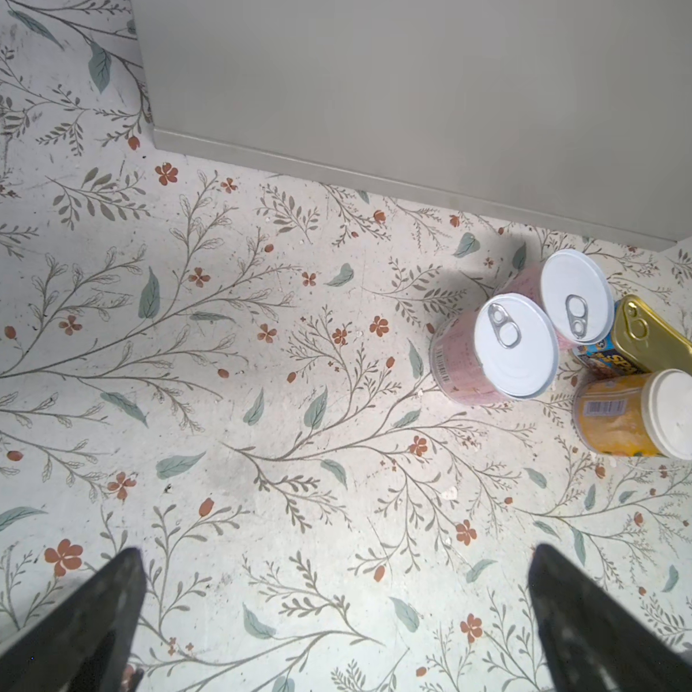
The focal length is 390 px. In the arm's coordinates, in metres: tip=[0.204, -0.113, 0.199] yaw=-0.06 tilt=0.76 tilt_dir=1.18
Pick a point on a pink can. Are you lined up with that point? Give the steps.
Pink can: at (515, 348)
Where the gripper would land, going straight down: (251, 492)
Error right in the picture ≈ 0.180 m
Error up in the picture ≈ 0.093 m
Picture right, in the arm's axes = (cos(yaw), sin(yaw)) = (cos(-0.06), sin(-0.06)) = (0.998, -0.060)
Picture up, in the arm's axes = (-sin(yaw), cos(yaw)) = (0.060, 0.998)
Move = error right * picture right + error up * picture up = 0.180 * (0.998, -0.060) + 0.093 * (0.060, 0.998) = (0.185, 0.082) m
Target = tip + move = (0.204, -0.113) + (0.185, 0.082) = (0.389, -0.031) m
Distance to move = sqrt(0.185^2 + 0.082^2) = 0.202 m
Lined up (within 0.02 m)? 0.202 >= 0.02, so no
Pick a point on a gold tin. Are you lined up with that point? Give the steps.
Gold tin: at (649, 335)
Where the gripper would land, going straight down: (251, 492)
Error right in the picture ≈ 0.339 m
Error up in the picture ≈ 0.117 m
Picture right, in the arm's axes = (cos(yaw), sin(yaw)) = (cos(-0.06), sin(-0.06)) = (0.998, -0.060)
Picture up, in the arm's axes = (-sin(yaw), cos(yaw)) = (0.060, 0.998)
Move = error right * picture right + error up * picture up = 0.339 * (0.998, -0.060) + 0.117 * (0.060, 0.998) = (0.345, 0.096) m
Target = tip + move = (0.204, -0.113) + (0.345, 0.096) = (0.549, -0.017) m
Distance to move = sqrt(0.345^2 + 0.096^2) = 0.358 m
Lined up (within 0.02 m)? 0.358 >= 0.02, so no
